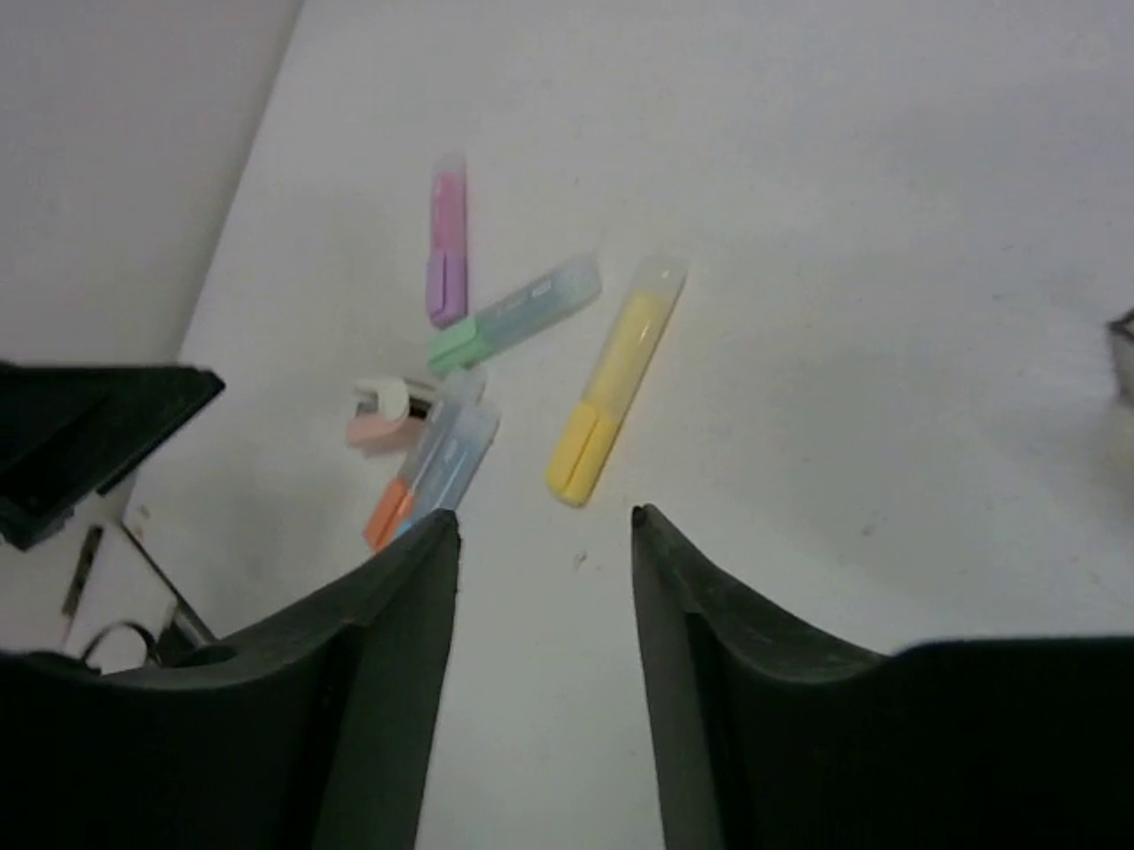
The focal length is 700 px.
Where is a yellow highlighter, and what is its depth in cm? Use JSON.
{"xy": [613, 378], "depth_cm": 31.6}
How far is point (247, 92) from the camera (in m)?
0.671
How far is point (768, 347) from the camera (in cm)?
28.5
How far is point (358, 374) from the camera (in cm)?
46.7
